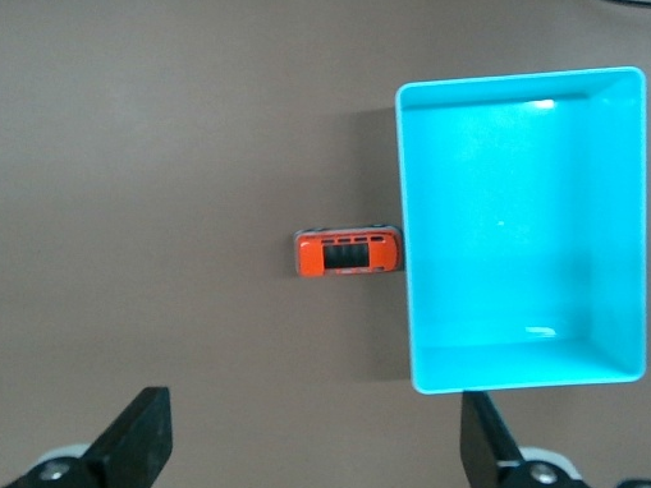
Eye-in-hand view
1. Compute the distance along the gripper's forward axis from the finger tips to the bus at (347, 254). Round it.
Around 0.39 metres forward.
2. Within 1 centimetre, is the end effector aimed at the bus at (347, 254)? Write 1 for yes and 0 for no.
0
